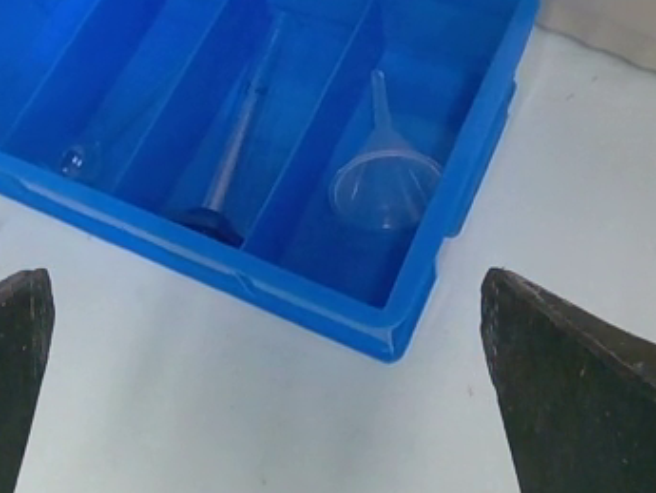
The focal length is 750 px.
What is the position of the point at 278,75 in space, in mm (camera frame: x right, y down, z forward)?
(-33, -111, 476)

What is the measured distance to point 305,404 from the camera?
0.40 meters

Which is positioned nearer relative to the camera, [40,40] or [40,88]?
[40,88]

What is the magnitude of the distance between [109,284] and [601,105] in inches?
12.21

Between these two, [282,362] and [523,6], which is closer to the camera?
[523,6]

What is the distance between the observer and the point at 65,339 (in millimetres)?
433

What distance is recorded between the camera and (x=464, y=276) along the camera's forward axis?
41.5 centimetres

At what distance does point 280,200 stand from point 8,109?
0.756 ft

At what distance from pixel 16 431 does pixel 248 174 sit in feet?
1.09

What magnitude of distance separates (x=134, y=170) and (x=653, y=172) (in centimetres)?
28.9

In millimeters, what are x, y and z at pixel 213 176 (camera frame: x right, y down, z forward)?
(-67, -41, 429)

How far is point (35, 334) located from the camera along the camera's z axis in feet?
0.45

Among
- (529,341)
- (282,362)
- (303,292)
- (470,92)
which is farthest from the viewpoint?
(470,92)

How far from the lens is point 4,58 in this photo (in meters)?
0.49

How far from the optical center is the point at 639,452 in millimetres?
91

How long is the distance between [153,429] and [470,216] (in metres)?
0.21

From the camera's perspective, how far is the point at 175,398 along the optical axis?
41.2cm

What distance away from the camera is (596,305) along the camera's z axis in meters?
0.40

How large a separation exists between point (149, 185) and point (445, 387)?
0.20 metres

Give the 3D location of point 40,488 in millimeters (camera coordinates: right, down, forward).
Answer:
(-158, 133, 403)

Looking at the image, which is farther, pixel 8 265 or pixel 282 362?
pixel 8 265

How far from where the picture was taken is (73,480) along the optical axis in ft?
1.32

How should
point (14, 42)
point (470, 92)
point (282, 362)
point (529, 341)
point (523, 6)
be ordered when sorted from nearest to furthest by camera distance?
point (529, 341) < point (523, 6) < point (282, 362) < point (470, 92) < point (14, 42)
